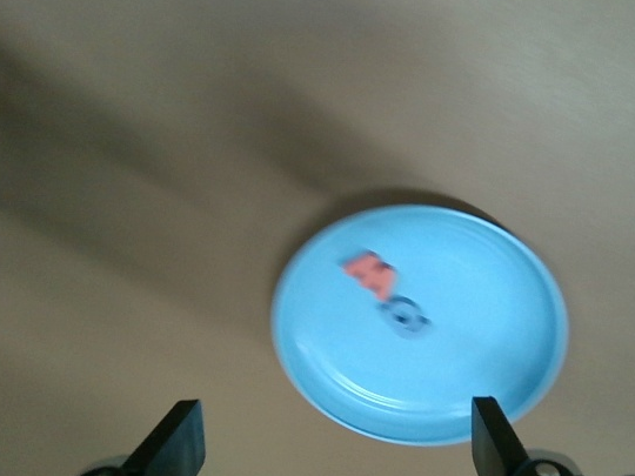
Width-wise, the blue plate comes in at 7.7 in.
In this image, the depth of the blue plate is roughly 12.5 in.
